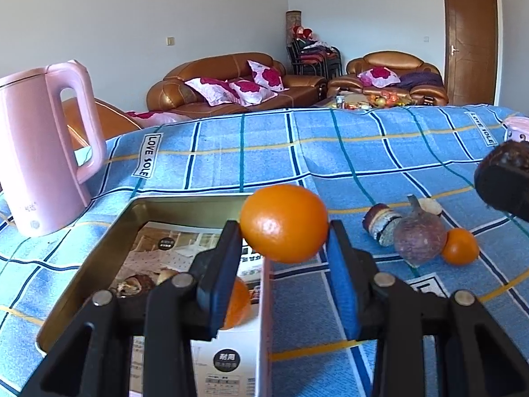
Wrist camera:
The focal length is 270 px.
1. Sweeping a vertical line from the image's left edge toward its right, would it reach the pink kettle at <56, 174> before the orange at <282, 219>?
yes
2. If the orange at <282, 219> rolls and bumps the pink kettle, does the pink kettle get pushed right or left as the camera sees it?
left
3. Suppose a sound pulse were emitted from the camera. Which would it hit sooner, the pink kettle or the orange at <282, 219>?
the orange
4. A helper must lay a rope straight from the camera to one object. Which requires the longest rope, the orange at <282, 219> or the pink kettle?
the pink kettle
